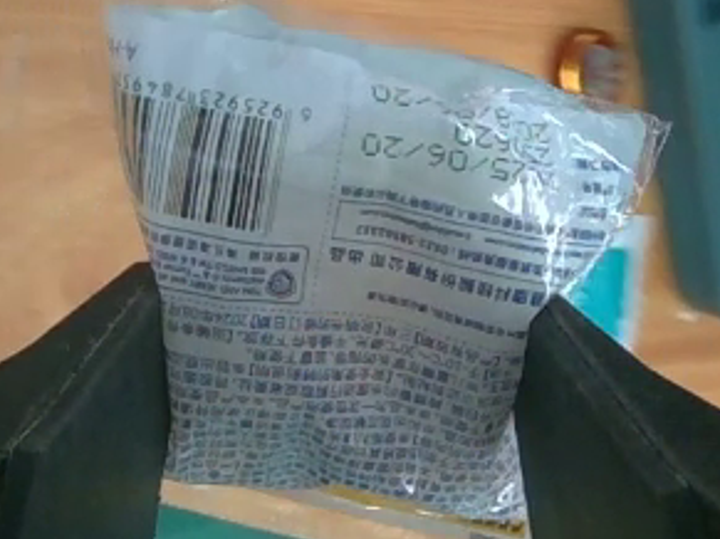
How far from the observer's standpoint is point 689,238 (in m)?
0.352

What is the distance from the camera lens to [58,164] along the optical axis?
0.246 metres

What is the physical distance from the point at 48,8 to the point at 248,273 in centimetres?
13.7

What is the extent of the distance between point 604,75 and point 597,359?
0.766 feet

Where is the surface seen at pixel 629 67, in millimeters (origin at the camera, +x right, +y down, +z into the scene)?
(86, -65, 339)

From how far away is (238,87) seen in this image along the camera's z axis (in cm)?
12.2

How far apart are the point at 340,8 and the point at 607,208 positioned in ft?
0.533

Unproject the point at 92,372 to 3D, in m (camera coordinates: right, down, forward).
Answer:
(-0.026, 0.010, 0.104)

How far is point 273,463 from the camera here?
14.3cm

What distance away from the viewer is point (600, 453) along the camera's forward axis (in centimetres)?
9.4

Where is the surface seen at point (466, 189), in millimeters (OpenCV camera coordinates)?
(12, -10, 125)

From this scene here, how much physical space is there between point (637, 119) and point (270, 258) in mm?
51

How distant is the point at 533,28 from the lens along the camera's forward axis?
317 millimetres

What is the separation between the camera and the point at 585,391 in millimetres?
101

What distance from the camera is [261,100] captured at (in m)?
0.122

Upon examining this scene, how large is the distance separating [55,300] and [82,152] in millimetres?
35

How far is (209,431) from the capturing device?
14.0 cm
